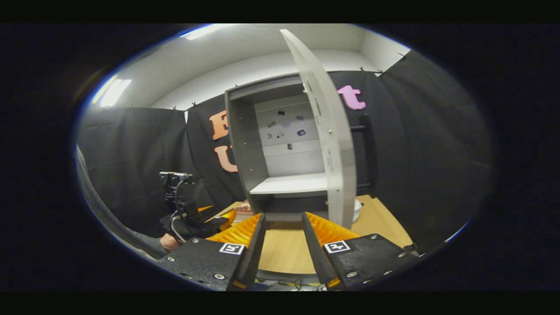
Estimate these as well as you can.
Depth reading at the surface at (222,162), in cm?
I'd say 123.8 cm.
Find the real distance, not the image one, between the surface at (177,96) and the surface at (185,186). (in cm)
roughly 170.4 cm
Depth reading at the surface at (246,172), in cm?
72.2 cm or so.
Now find how far the surface at (222,162) is from the surface at (246,172). (in cm)
That's roughly 63.4 cm.
How far into the scene is the surface at (185,186), counting from the camera, in cm?
Maybe 114.0 cm.
What's the depth to the surface at (243,142), in cm?
The camera is 73.1 cm from the surface at (243,142).
I want the one farther from the camera, the surface at (387,170) or the surface at (177,96).
Looks like the surface at (177,96).
Compute the depth of the surface at (300,97) in camera coordinates. (in cm)
It's 83.8 cm away.
